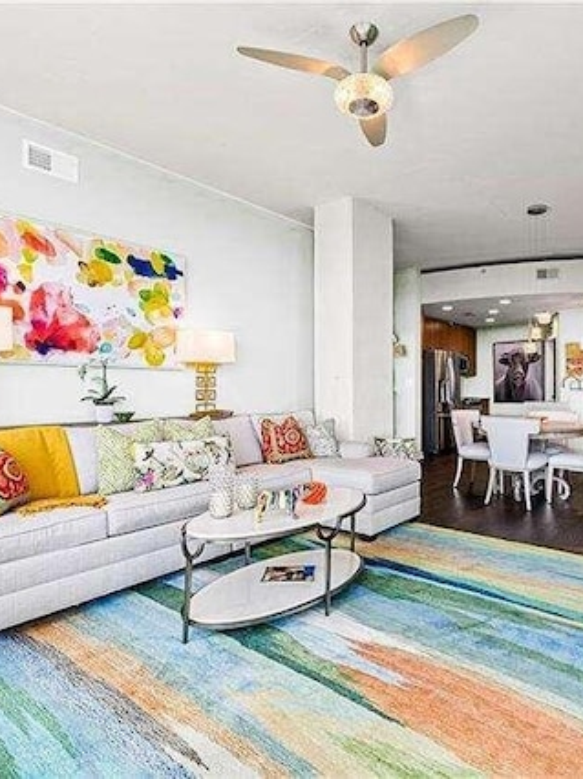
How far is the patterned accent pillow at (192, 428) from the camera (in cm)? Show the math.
Edges: (163, 430), (214, 427)
Physical size ≈ 36.1 cm
Size in pixels = √((214 − 163)² + (430 − 427)²) = 51 px
Focal length ≈ 510 px
Depth = focal length × physical size ÷ size in pixels = 510 × 36.1 ÷ 51 = 361.0 cm
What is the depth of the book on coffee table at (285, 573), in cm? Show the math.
Edges: (262, 574), (315, 572)
Physical size ≈ 28.9 cm
Size in pixels = √((315 − 262)² + (574 − 572)²) = 53 px
Depth = focal length × physical size ÷ size in pixels = 510 × 28.9 ÷ 53 = 278.1 cm
